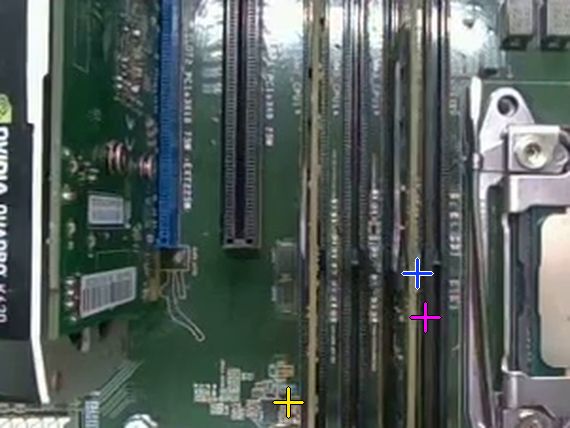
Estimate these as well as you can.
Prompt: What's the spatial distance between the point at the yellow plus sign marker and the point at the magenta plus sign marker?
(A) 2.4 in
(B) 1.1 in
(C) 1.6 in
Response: C

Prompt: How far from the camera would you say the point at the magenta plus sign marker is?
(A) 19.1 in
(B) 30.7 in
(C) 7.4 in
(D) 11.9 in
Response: C

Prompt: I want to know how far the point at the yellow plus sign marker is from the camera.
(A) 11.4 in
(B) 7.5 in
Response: B

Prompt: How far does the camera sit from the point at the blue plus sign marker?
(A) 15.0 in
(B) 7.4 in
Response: B

